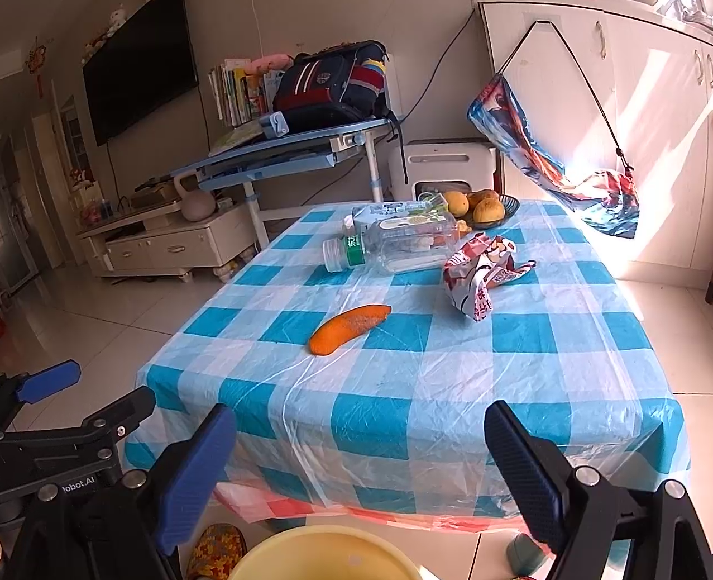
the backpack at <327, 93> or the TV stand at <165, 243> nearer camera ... The backpack
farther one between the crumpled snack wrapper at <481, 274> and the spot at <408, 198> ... The spot at <408, 198>
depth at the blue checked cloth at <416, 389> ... 24 centimetres
